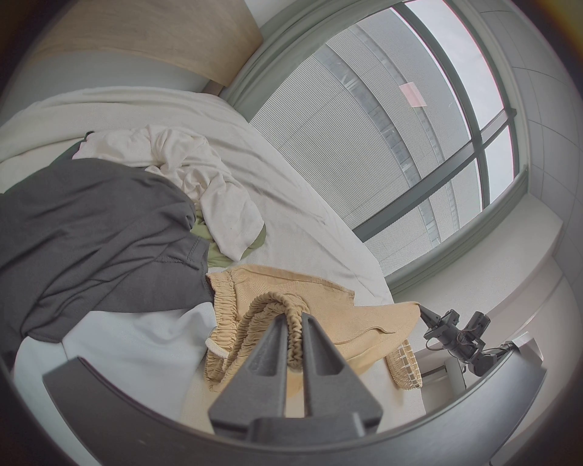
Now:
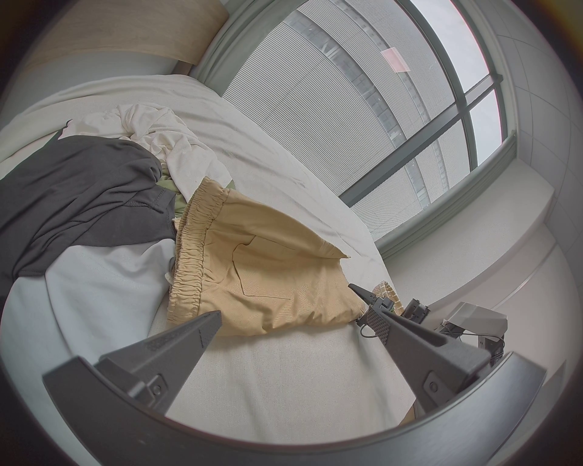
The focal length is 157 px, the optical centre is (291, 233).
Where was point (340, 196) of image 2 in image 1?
[354, 230]
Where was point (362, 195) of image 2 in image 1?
[376, 231]
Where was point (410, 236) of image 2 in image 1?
[420, 273]
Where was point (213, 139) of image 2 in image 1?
[243, 172]
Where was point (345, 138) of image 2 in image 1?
[364, 174]
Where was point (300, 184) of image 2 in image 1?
[321, 222]
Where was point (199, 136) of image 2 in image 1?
[231, 170]
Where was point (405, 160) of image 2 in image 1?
[419, 200]
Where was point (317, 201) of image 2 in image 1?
[336, 239]
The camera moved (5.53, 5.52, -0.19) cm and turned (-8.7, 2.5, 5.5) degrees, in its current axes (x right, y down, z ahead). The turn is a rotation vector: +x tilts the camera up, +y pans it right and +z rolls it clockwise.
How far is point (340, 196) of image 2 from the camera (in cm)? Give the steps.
Same point in image 1: (354, 230)
Lens distortion: small
Without the rotation = (354, 230) rotated by (8.7, -2.5, -5.5) degrees = (345, 200)
Shift in x = 345 - 340 = 5 px, too small to triangulate
Depth: about 150.1 cm
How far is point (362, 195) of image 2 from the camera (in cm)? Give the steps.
Same point in image 1: (376, 231)
Lens distortion: too large to triangulate
Depth: about 134.2 cm
